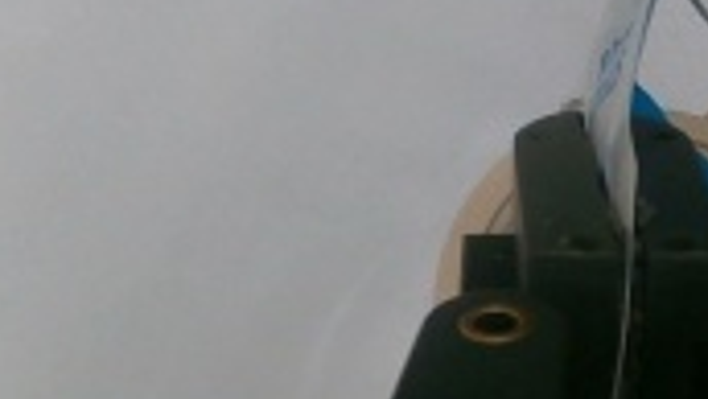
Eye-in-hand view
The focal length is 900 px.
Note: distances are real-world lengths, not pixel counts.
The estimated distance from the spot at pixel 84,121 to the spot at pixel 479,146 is 5 inches.
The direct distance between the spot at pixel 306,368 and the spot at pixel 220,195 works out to 2 inches.
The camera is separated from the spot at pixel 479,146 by 11 inches.
